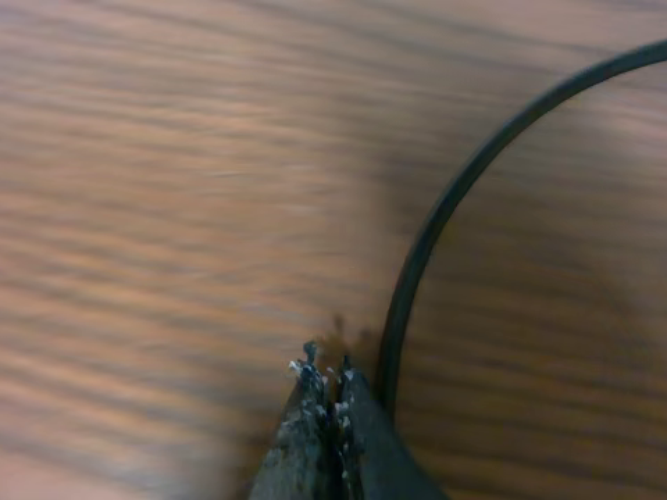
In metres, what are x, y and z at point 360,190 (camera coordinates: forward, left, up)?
(0.121, -0.007, 0.016)

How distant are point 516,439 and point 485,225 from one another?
0.169 ft

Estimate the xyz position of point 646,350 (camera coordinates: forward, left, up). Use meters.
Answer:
(0.108, -0.074, -0.024)

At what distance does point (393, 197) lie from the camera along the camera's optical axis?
0.121 meters

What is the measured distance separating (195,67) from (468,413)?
4.80 inches

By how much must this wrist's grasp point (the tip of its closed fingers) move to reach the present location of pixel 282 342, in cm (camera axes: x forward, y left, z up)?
(1.1, 0.9, 1.3)

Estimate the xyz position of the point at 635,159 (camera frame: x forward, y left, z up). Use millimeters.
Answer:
(128, -85, 26)

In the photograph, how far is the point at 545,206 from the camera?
121 mm

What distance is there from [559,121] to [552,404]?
80mm

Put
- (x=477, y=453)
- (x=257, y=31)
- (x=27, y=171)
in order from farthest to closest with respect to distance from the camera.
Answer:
(x=257, y=31), (x=27, y=171), (x=477, y=453)

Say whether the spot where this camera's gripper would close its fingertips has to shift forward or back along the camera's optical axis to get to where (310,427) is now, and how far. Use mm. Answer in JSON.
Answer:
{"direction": "back", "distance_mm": 20}

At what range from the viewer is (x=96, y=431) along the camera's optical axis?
0.097 meters

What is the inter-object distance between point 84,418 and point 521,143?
0.431 feet

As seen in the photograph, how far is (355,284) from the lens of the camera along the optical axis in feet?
0.365

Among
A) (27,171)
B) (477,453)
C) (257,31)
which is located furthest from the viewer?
(257,31)

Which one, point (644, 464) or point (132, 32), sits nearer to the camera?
point (644, 464)

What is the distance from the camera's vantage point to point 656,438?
3.95 inches

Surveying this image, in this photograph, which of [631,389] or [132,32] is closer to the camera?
[631,389]

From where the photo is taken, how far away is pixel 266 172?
12.2 centimetres

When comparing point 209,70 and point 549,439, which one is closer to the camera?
point 549,439

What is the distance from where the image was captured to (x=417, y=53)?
0.140 metres

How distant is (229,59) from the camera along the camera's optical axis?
5.40 inches

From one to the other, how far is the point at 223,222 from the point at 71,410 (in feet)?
0.181

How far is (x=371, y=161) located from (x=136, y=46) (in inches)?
3.26

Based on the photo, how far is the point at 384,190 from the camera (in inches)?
4.78

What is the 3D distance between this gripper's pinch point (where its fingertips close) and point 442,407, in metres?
0.028

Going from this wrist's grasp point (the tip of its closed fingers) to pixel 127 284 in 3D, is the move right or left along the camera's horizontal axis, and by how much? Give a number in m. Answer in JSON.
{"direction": "left", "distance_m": 0.048}
